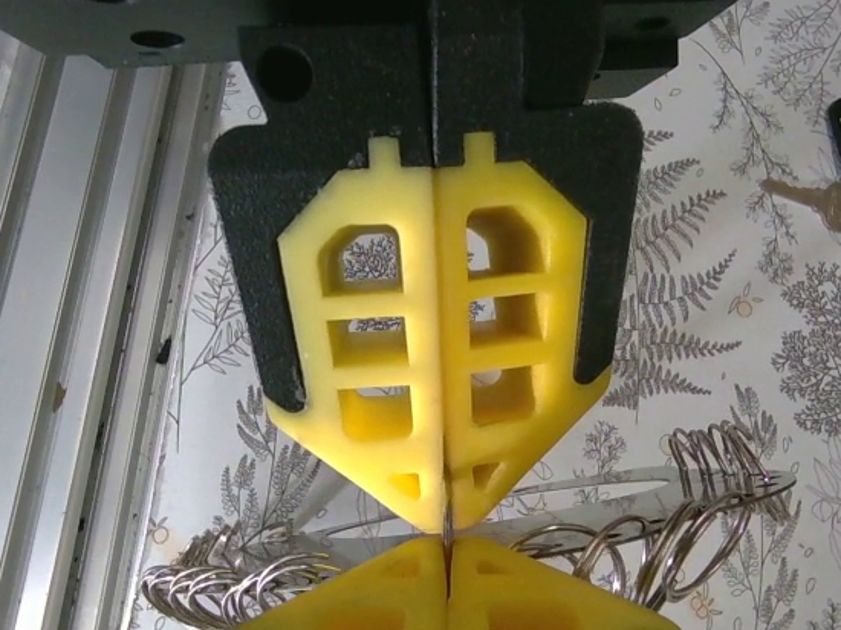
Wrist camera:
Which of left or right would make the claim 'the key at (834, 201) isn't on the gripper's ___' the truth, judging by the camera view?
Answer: left
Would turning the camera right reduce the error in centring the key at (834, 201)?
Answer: yes
